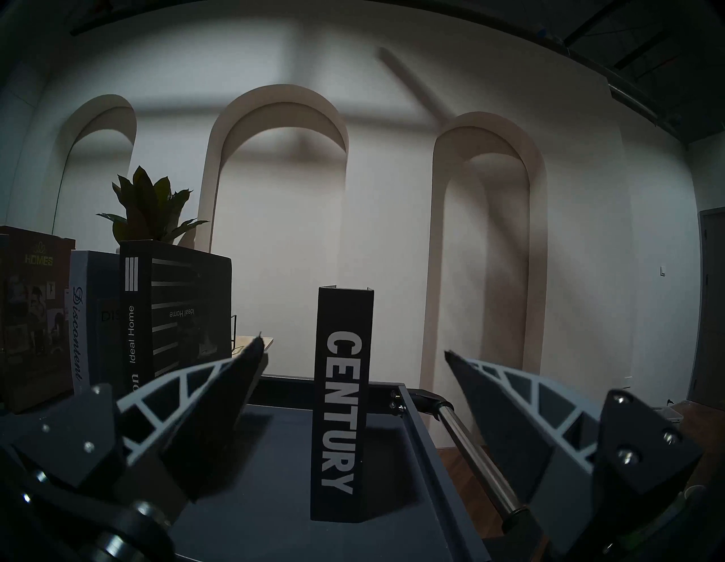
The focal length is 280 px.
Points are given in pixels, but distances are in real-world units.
**Question:** What's the as-the-crow-flies distance from point (425, 204) to point (517, 99)? Round it.
**Answer:** The distance is about 1.0m.

**Question:** Determine whether point (425, 204) or point (456, 533) is closer to the camera.
**Answer:** Looks like point (456, 533).

**Question:** Say how far point (255, 450) is from point (209, 229). Round it.
**Answer:** It comes to 1.6m.

**Question:** camera to point (334, 112) distance pls
Round it.
**Answer:** The camera is 1.6m from point (334, 112).

**Question:** Does point (377, 544) appear closer to the camera than point (255, 450) in this picture? Return a boolean.
**Answer:** True

**Question:** What's the range from the camera to point (209, 229)? Round it.
**Answer:** I'd say 1.6m.

**Question:** I'm wondering how far point (456, 533) is from point (334, 112). Round it.
**Answer:** Best guess: 1.8m.

